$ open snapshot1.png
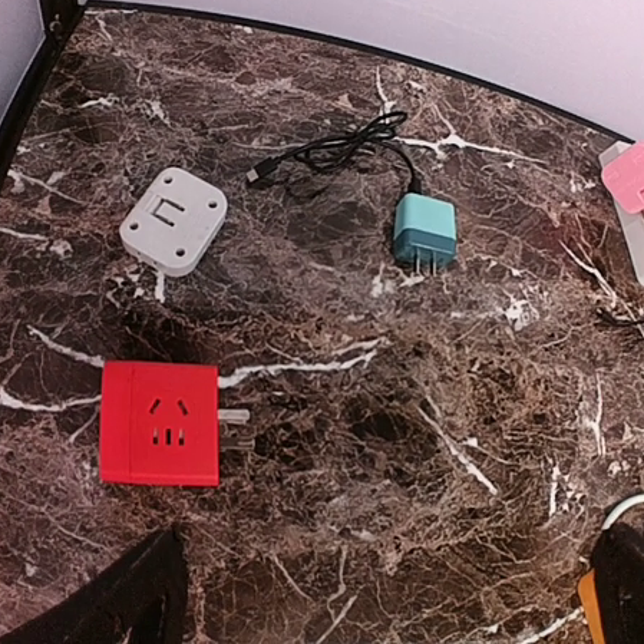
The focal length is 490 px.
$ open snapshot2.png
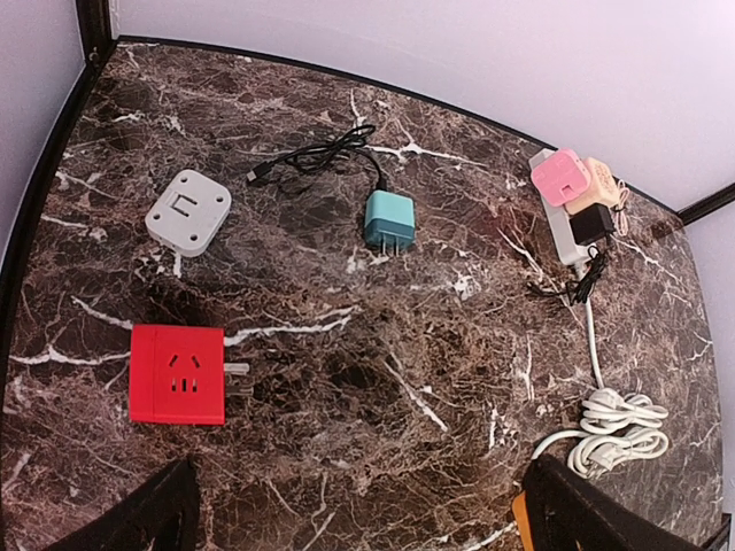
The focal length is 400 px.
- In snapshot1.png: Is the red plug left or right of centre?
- left
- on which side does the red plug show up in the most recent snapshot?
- left
